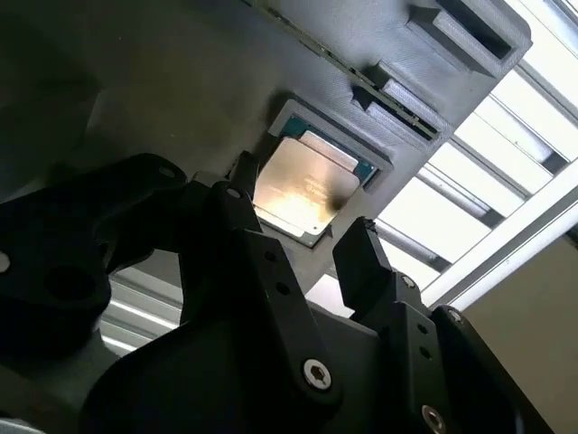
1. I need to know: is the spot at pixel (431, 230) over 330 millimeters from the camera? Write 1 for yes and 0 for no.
0
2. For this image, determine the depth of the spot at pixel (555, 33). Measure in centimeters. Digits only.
15.0
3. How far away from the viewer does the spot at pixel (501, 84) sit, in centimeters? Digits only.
16.1
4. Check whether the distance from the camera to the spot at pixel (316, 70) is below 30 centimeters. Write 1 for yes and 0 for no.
1
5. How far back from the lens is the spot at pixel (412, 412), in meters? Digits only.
0.065
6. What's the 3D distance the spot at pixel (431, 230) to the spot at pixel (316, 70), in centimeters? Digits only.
11.3
